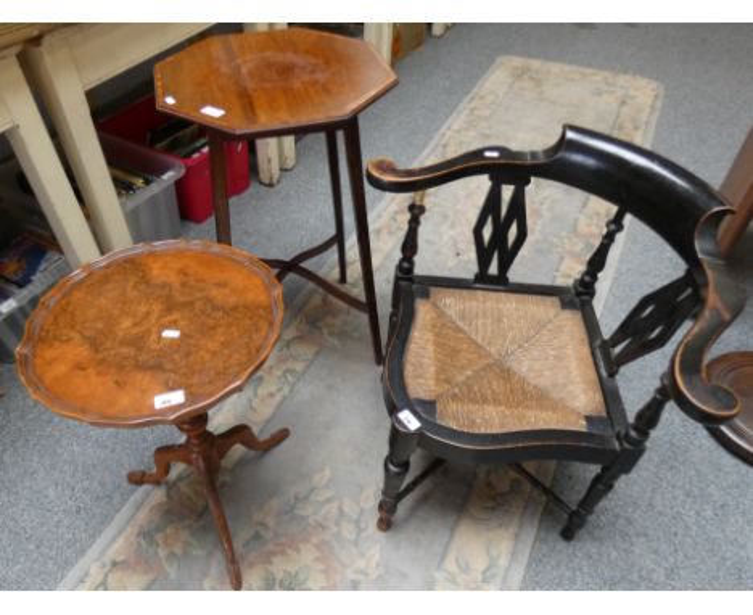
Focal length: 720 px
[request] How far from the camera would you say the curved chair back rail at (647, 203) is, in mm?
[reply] 1376mm
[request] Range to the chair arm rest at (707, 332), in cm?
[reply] 114.1cm
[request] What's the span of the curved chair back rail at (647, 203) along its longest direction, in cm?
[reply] 73.4cm
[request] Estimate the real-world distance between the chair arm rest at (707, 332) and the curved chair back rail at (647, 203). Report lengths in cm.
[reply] 33.5cm
